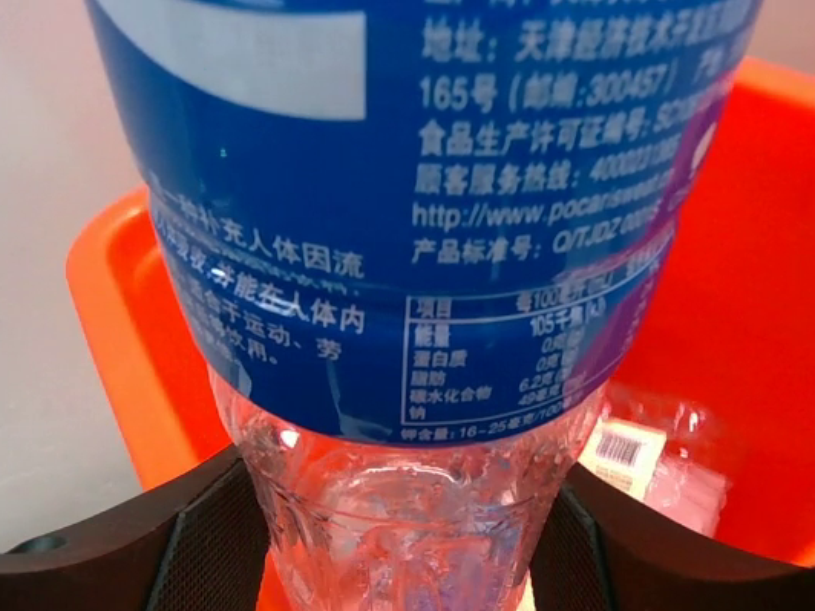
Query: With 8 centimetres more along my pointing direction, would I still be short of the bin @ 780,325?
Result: yes
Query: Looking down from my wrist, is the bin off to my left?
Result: no
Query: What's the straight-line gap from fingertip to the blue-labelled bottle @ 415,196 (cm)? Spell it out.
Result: ten centimetres
